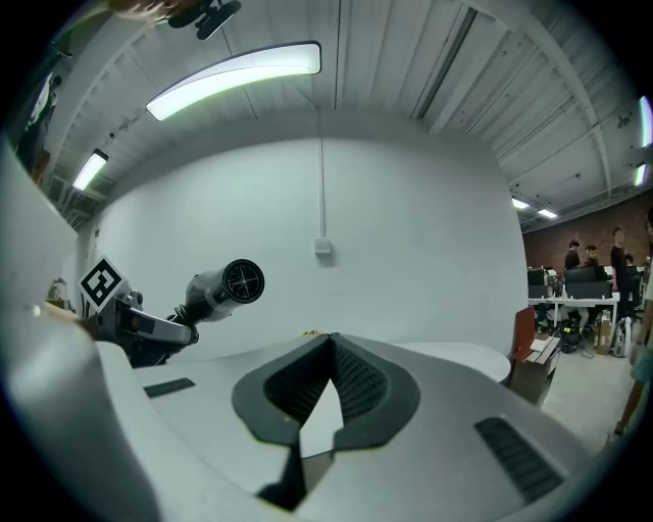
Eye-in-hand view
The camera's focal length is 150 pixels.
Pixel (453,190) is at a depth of 92 cm.
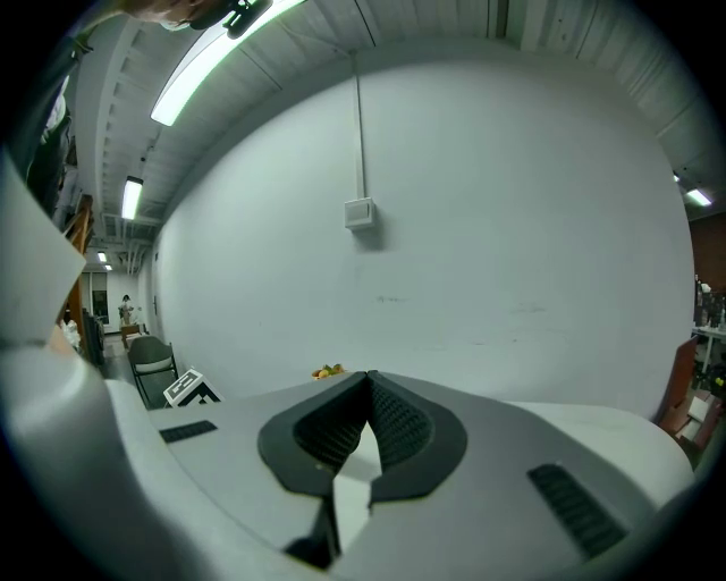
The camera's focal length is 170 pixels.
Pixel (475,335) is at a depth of 42 cm.
